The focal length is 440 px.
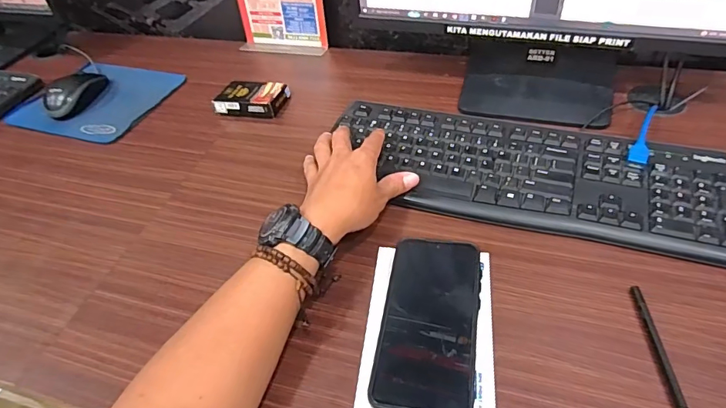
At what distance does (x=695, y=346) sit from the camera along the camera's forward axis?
0.342 meters

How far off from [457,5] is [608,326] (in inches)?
16.02

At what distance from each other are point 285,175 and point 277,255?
0.672 feet

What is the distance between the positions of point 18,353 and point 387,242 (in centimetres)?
35.8

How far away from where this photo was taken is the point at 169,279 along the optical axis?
1.488 ft

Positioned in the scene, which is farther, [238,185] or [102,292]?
[238,185]

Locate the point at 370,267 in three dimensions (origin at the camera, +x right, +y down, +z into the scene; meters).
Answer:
(0.008, 0.062, 0.428)

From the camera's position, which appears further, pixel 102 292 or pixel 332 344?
pixel 102 292

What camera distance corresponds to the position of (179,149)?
597mm

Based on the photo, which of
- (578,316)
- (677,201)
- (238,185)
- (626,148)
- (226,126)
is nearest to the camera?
(578,316)

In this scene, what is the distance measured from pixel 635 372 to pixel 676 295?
0.283 ft

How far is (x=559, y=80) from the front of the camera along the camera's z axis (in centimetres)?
58.2

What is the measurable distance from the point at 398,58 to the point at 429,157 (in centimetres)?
27.9

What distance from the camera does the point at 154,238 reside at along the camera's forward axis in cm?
49.3

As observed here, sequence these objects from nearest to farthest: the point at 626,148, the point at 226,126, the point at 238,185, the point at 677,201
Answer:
1. the point at 677,201
2. the point at 626,148
3. the point at 238,185
4. the point at 226,126

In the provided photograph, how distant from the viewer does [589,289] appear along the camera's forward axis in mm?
384

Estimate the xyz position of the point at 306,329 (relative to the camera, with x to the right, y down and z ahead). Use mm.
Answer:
(-50, 113, 394)

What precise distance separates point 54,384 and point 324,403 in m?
0.239

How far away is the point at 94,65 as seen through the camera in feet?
2.503

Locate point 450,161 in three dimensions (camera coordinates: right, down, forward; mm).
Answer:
(98, -48, 492)

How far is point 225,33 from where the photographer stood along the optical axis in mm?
823

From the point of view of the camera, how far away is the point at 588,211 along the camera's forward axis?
0.424 m

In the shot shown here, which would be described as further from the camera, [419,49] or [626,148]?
[419,49]
